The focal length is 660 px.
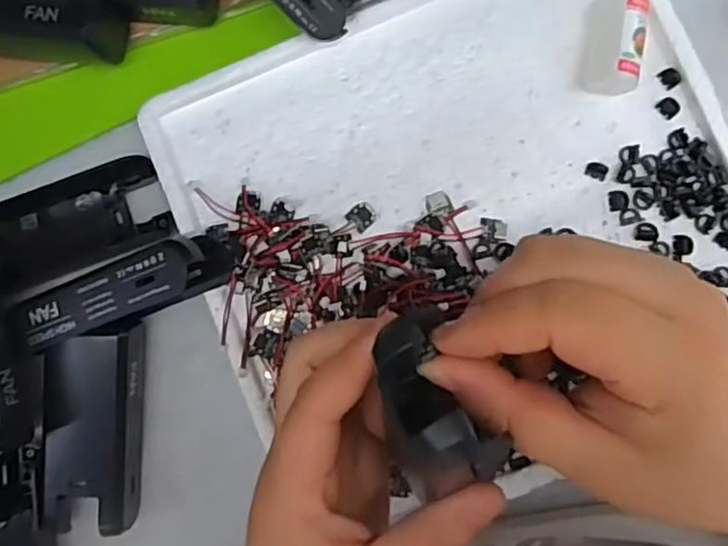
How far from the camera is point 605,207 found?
1.094ft

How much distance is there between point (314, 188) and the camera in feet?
1.112

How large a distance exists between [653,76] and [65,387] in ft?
1.109

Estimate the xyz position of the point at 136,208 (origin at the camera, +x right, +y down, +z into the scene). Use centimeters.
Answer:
(-12.6, -3.6, 35.6)

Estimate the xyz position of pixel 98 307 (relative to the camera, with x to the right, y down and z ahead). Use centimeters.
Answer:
(-12.2, 1.5, 30.0)

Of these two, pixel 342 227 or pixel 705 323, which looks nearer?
pixel 705 323

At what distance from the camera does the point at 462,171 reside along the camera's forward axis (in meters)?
0.337

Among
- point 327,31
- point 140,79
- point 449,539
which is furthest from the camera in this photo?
point 140,79

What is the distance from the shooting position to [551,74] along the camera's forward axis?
33.5cm

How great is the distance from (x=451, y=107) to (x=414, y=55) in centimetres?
3.4

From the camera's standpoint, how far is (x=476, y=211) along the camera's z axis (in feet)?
1.100

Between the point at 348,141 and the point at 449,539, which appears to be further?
the point at 348,141

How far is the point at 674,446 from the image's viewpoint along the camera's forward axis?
185 mm

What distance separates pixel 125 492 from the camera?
0.334 m

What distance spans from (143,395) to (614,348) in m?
0.256

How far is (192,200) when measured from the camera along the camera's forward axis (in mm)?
336

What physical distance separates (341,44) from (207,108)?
0.079 metres

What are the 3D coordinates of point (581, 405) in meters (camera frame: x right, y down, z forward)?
(0.065, 0.039, 0.205)

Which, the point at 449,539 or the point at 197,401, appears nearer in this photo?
the point at 449,539

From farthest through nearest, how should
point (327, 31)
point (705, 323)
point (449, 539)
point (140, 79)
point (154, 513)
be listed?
point (140, 79), point (154, 513), point (327, 31), point (449, 539), point (705, 323)

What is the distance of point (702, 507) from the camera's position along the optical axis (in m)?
0.197

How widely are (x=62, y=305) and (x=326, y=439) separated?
0.522 ft

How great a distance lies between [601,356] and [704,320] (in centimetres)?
3.0
